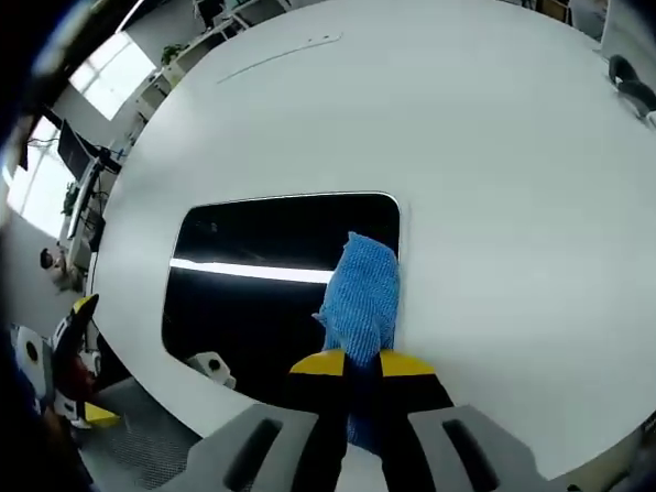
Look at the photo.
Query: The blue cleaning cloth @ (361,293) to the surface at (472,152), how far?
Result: 5.6 in
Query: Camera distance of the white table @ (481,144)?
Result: 5.7 in
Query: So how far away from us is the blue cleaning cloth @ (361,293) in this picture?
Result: 4.3 in
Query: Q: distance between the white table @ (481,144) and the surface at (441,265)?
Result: 4.3 in
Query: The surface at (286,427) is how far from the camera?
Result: 2.0 in
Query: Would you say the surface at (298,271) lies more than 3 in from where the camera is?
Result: yes
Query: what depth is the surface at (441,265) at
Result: 5.1 in
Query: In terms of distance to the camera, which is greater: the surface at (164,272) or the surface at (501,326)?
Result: the surface at (164,272)
